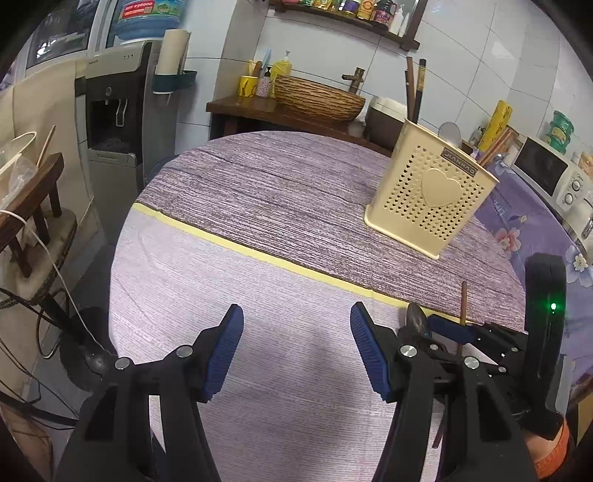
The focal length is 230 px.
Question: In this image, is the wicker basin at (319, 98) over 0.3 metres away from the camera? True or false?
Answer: true

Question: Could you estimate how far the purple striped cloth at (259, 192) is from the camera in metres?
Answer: 0.293 metres

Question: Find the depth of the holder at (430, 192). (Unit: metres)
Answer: 0.242 metres

